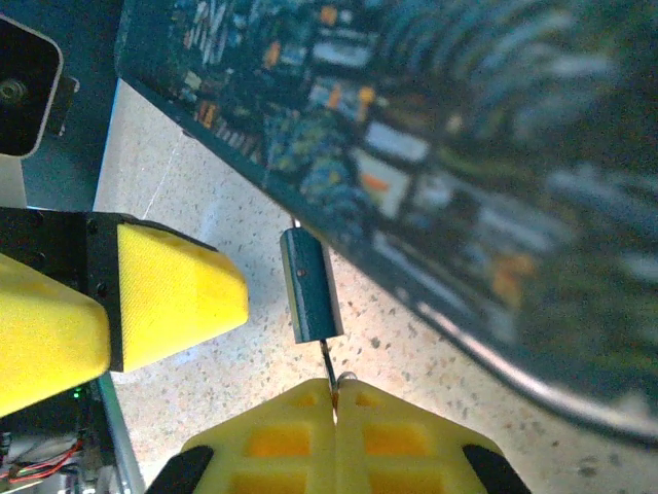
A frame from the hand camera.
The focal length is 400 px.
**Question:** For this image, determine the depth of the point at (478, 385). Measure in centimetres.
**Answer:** about 10.1 cm

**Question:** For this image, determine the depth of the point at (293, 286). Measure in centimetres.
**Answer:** about 10.0 cm

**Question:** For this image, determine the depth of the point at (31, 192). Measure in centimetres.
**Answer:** about 59.0 cm

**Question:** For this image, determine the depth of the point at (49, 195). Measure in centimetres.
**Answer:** about 60.4 cm

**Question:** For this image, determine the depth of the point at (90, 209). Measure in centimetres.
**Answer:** about 64.3 cm

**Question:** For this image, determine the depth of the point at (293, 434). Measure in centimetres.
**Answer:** about 7.2 cm

